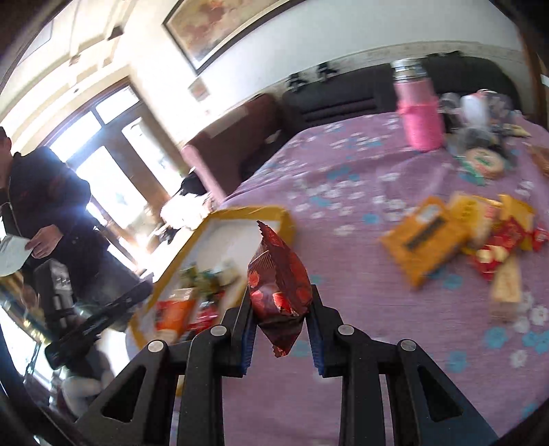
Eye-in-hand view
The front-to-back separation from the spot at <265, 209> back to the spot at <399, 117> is 9 centimeters.
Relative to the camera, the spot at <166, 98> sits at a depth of 220 centimeters.
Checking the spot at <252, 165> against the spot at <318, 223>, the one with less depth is the spot at <318, 223>.
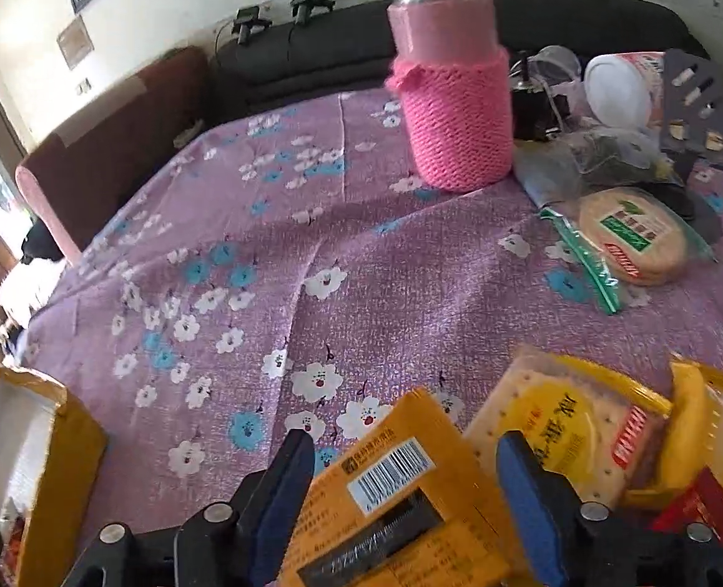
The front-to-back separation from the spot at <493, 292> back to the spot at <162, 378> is 3 centimeters.
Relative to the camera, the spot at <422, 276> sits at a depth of 21 centimeters.
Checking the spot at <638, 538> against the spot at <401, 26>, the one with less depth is the spot at <638, 538>.
